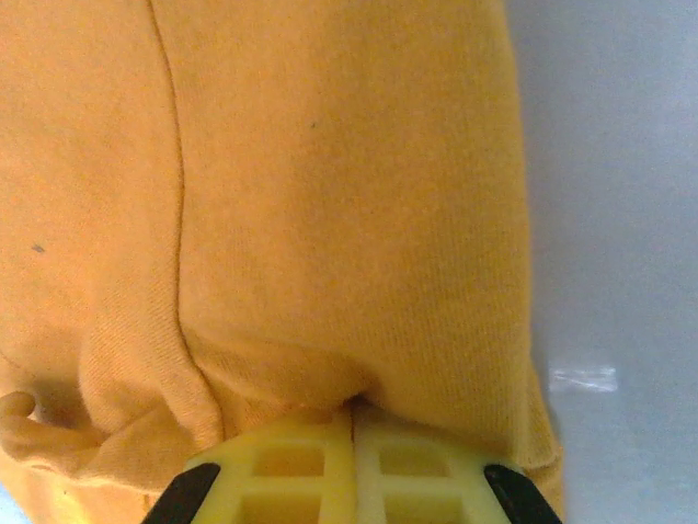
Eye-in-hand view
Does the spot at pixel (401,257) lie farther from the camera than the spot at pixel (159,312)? No.
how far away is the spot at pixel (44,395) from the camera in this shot Roughly 0.126 m.
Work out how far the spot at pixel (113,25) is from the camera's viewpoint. Roughly 0.079 m.
